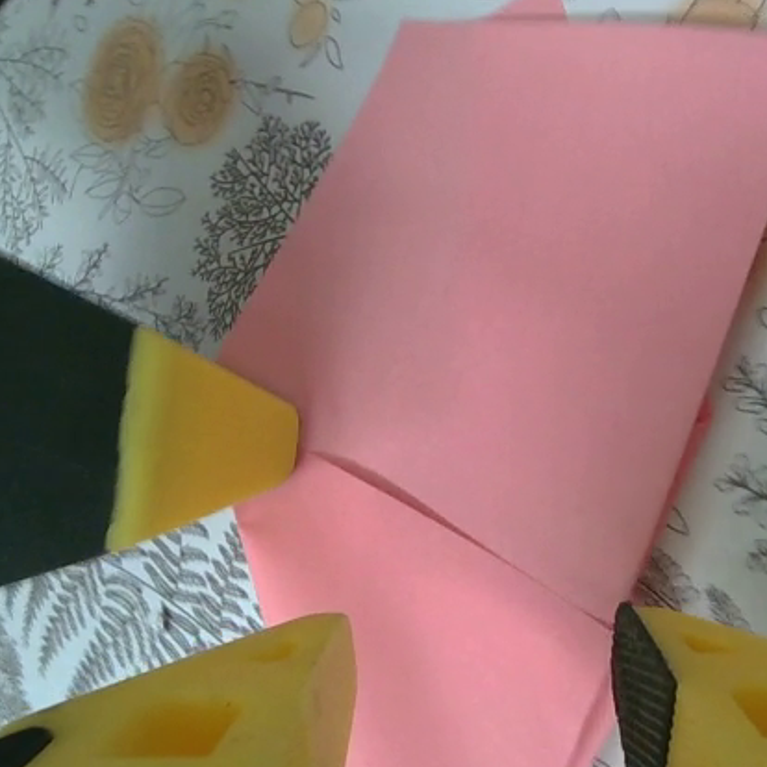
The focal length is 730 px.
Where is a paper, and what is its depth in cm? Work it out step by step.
Pixel: (488, 314)
Edge pixels: (417, 500), (588, 24)
Span in pixels = sqrt((588 - 417)^2 + (500 - 24)^2) = 506 px
Actual span: about 9.7 cm
Depth = focal length * actual span / span in pixels = 730 * 9.7 / 506 = 14.0 cm
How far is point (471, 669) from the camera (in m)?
0.13
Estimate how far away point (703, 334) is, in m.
0.12
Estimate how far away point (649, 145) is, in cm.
12.8
